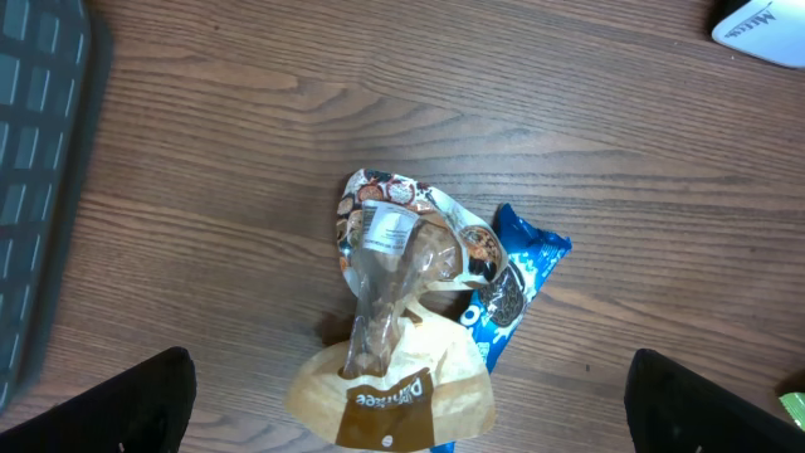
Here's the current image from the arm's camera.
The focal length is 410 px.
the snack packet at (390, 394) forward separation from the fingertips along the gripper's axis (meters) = 0.138
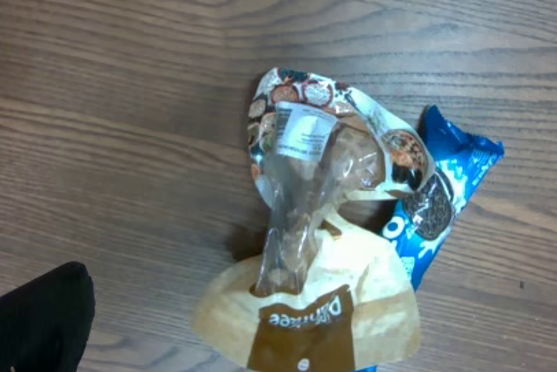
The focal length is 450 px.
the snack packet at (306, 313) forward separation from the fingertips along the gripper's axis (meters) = 0.138
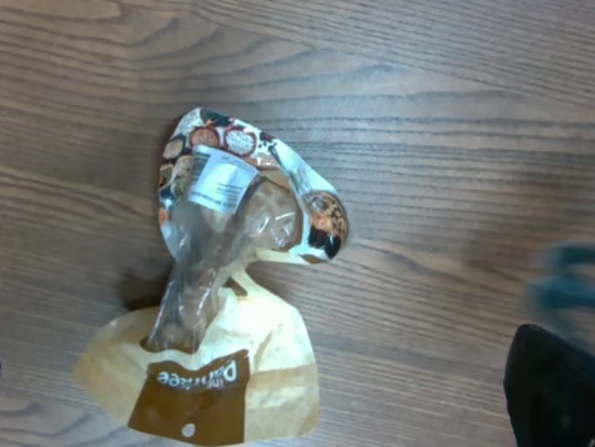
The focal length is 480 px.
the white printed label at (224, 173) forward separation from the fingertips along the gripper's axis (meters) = 0.192
